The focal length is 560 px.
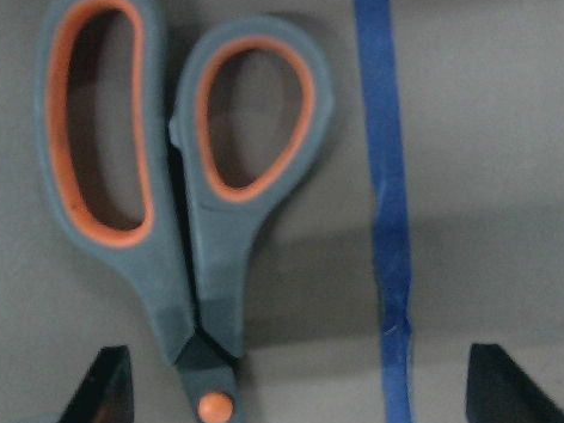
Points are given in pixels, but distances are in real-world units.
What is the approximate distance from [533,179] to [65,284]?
0.480 ft

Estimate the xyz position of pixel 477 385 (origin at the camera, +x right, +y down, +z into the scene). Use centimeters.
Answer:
(4.7, 4.2, 13.6)

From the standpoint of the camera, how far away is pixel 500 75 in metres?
0.166

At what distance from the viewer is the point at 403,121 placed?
6.58 inches

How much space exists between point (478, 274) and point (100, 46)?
133 mm

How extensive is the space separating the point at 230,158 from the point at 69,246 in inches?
2.18

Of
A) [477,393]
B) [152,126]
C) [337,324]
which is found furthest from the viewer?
[337,324]

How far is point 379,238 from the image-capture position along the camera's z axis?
17.4 cm

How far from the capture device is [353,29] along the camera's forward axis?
0.161 meters

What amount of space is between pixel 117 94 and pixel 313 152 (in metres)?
0.059

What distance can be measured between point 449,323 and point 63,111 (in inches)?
5.28

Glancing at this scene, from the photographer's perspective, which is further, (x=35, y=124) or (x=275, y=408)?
(x=275, y=408)

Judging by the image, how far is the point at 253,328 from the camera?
177 millimetres

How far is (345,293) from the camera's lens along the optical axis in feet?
0.578

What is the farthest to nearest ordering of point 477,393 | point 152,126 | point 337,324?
point 337,324, point 152,126, point 477,393

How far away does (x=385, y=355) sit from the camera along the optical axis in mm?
181

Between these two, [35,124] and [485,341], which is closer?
[35,124]

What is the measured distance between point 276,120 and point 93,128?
0.054 metres

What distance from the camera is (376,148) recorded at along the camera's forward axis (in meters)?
0.168

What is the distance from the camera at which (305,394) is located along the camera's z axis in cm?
18.2

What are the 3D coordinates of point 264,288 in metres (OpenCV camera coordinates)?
(-0.005, 0.024, 0.175)

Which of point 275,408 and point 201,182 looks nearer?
point 201,182

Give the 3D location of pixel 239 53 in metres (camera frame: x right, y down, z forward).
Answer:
(-0.012, -0.045, 0.160)
